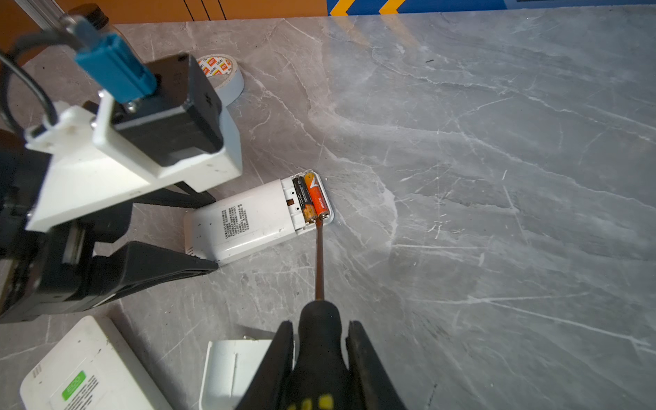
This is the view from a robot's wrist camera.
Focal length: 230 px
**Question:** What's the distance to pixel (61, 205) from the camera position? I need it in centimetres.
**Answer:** Pixel (61, 205) sits about 9.5 centimetres away.

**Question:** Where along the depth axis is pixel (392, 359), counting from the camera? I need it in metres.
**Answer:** It's 0.159 metres away.

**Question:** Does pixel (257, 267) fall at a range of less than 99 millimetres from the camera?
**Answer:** no

